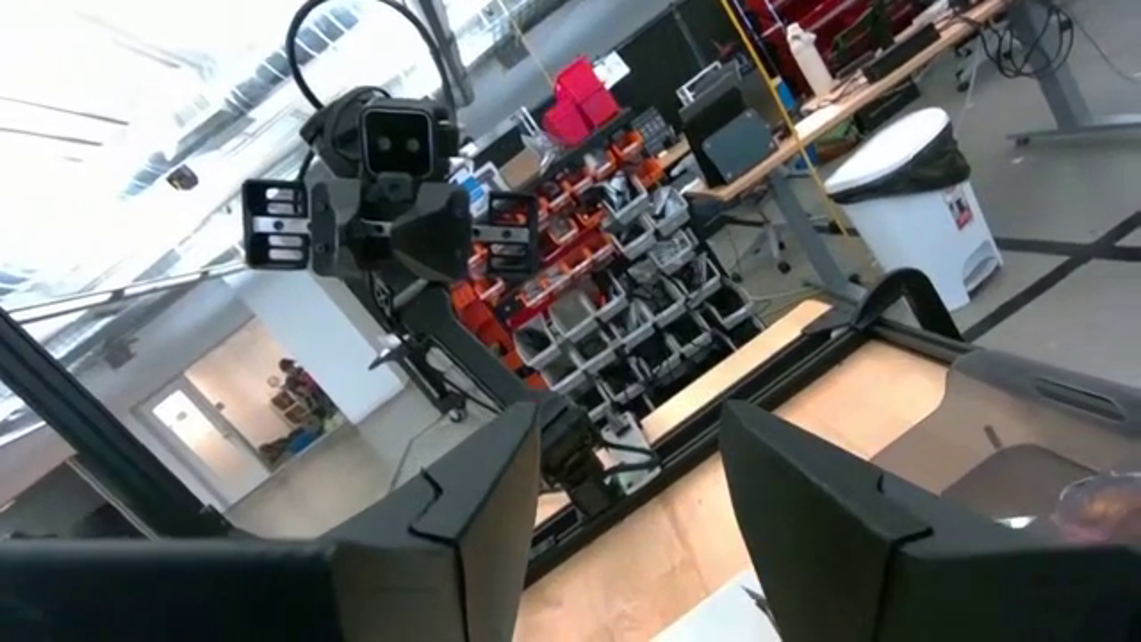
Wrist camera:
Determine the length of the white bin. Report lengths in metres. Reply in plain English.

I'd say 0.65 meters.

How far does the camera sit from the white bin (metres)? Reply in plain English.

It's roughly 1.96 meters from the lens.

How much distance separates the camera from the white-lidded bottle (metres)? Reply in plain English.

2.54 meters or so.

